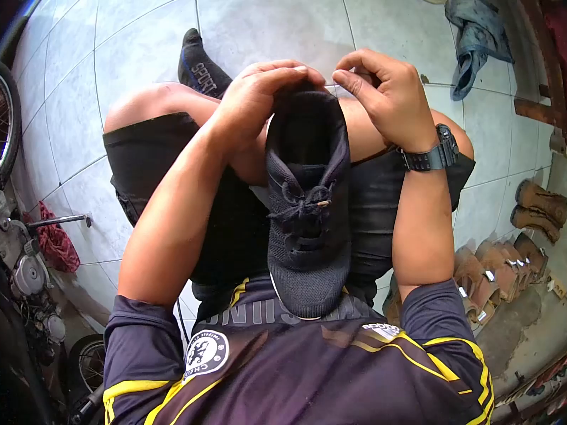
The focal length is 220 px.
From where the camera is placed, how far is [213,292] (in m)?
0.334

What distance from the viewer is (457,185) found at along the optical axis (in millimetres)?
263

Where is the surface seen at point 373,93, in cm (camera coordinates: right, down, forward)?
(9.0, -12.2, 18.4)

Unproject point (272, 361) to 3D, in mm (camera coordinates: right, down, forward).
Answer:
(-13, 139, 170)

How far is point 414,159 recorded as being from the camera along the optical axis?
204mm

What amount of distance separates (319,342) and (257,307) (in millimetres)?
98

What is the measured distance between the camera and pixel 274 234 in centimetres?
25.6

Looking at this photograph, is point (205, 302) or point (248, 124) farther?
point (205, 302)

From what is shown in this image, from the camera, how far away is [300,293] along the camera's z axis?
0.816 feet

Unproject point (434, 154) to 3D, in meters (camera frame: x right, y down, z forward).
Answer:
(0.158, -0.061, 0.184)

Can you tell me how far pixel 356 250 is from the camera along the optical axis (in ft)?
1.051

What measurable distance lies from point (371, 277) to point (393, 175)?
18.3cm

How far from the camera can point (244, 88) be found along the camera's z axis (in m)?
0.182

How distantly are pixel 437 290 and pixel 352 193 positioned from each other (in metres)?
0.196

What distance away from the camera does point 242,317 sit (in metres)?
0.252

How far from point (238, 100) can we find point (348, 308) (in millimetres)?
278

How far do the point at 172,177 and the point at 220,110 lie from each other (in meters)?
0.085

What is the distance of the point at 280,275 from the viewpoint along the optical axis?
10.08 inches

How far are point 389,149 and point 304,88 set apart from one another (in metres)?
0.151
